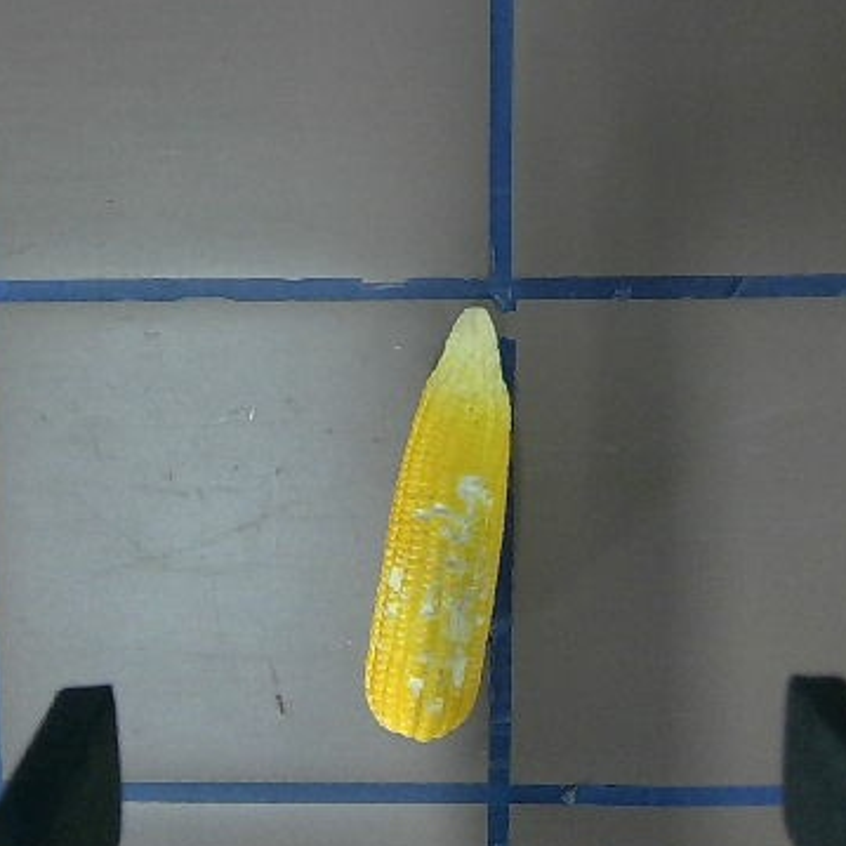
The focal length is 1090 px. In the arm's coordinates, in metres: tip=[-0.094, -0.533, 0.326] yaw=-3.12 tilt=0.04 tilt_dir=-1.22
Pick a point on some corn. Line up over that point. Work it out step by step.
Corn: at (432, 616)
Going straight down, the gripper lands at: (401, 388)
Gap right in the image ≈ 0.011 m
Gap up in the image ≈ -0.089 m
Image right, in the arm's axes = (cos(yaw), sin(yaw)) = (cos(-3.12), sin(-3.12)) = (-1.000, -0.022)
Image up, in the arm's axes = (-sin(yaw), cos(yaw)) = (0.022, -1.000)
Move = gap right × image right + gap up × image up = 0.011 × (-1.000, -0.022) + (-0.089) × (0.022, -1.000) = (-0.013, 0.089) m
New position = tip + move = (-0.094, -0.533) + (-0.013, 0.089) = (-0.107, -0.444) m
Distance to move = √((-0.013)² + 0.089²) = 0.090 m
Lined up before moving (within 0.02 m)? 0.090 ≥ 0.02, so no
